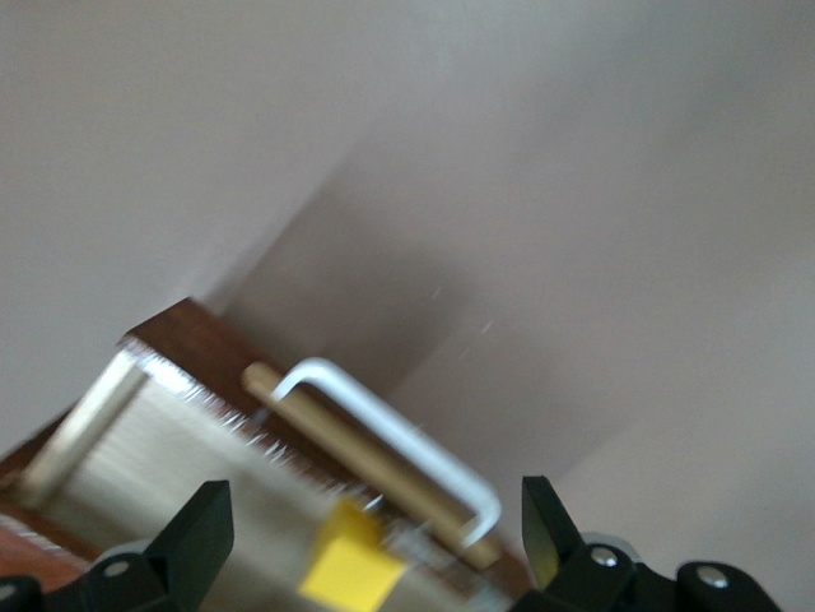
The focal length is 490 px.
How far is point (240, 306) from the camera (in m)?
0.436
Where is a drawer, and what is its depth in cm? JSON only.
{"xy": [140, 445], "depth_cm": 33.3}
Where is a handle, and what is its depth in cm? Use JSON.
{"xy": [394, 440], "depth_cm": 31.2}
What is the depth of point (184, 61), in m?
0.377
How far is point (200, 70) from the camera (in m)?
0.378
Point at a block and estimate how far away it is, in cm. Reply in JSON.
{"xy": [350, 569], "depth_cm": 29.3}
